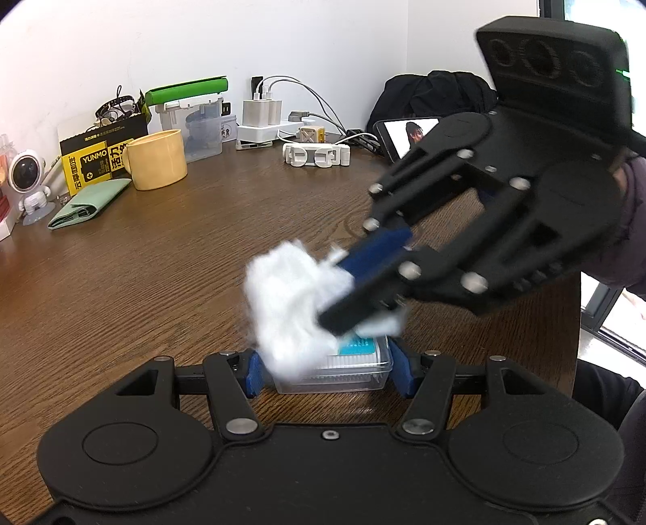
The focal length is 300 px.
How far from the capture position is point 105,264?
23.0 centimetres

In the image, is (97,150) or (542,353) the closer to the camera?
(542,353)

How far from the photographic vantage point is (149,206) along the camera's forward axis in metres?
0.334

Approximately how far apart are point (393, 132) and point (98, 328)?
1.360 ft

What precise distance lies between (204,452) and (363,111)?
114.4 centimetres

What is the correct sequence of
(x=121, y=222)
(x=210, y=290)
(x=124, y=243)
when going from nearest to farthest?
(x=210, y=290), (x=124, y=243), (x=121, y=222)

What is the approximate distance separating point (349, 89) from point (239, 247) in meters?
0.891

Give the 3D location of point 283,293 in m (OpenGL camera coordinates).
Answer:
(-0.020, -0.011, -0.128)

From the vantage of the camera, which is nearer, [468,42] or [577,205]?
[577,205]

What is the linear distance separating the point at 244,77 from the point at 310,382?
0.781 m

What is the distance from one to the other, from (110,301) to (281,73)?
776 mm

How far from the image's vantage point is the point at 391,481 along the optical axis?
0.044 m

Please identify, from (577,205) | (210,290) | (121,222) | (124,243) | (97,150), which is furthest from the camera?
(97,150)

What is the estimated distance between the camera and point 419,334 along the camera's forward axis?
0.178 meters

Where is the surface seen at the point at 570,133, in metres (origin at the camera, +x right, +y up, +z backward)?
(0.112, 0.062, -0.095)

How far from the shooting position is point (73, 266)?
0.226 metres

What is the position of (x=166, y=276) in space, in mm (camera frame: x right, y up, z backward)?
(-134, -8, -219)

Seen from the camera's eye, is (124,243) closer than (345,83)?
Yes

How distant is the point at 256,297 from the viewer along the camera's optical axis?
12.8 cm

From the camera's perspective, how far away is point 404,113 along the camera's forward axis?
0.939 metres

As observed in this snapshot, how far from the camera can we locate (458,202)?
0.350 m

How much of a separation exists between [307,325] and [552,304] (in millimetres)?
206

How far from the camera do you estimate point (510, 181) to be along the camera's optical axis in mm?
107
